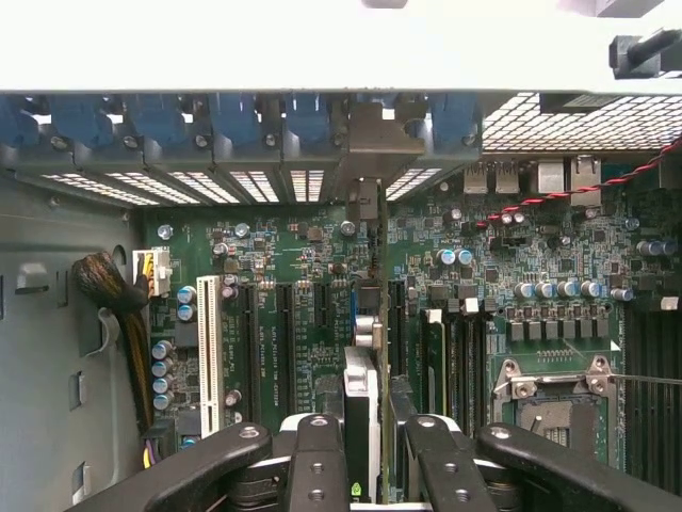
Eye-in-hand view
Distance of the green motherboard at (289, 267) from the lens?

0.235 m

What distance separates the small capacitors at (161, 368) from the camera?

0.224 m

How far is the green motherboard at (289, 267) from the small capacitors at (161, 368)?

0.087 m

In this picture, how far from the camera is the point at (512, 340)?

0.240 m

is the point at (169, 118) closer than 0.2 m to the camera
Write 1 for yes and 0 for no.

1

